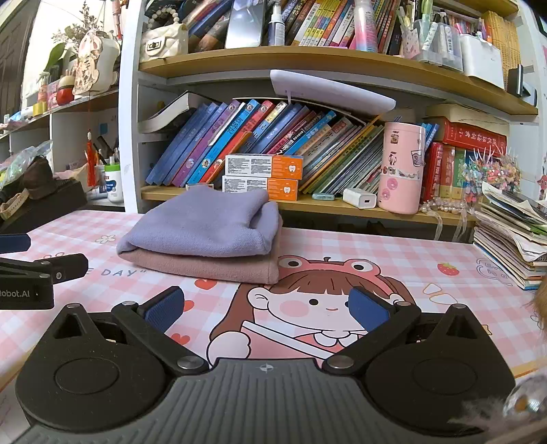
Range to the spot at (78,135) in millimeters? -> Depth: 686 mm.
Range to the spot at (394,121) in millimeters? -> Depth: 430 mm.
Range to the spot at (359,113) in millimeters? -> Depth: 444 mm.
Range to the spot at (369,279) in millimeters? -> Depth: 286 mm.
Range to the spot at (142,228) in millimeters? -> Depth: 287 mm.
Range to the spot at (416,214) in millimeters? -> Depth: 419 mm.
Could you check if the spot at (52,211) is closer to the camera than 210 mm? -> No.
